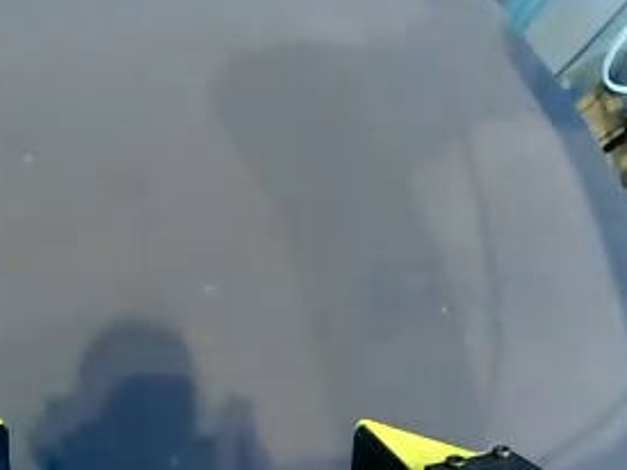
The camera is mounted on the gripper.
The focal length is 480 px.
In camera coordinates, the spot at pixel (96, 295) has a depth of 0.275 meters.
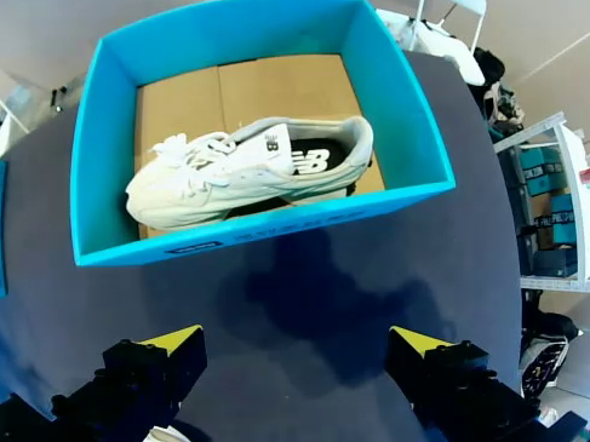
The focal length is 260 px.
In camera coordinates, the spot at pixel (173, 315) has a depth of 0.298 meters.
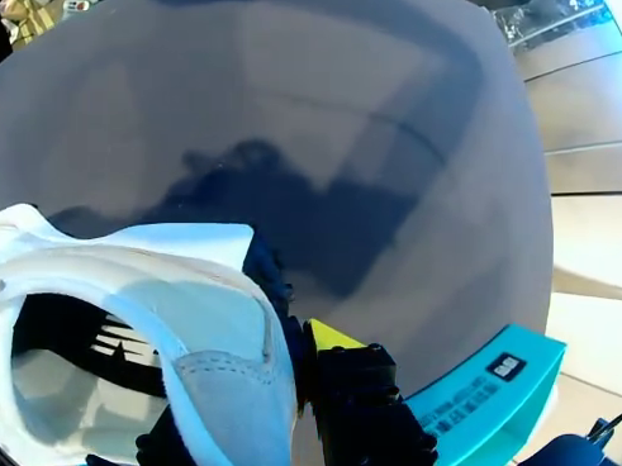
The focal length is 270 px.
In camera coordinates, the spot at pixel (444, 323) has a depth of 0.326 meters.
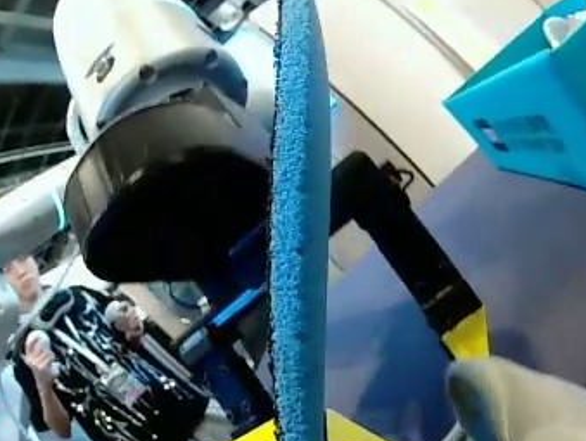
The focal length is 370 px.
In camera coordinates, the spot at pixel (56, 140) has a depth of 4.563 meters.
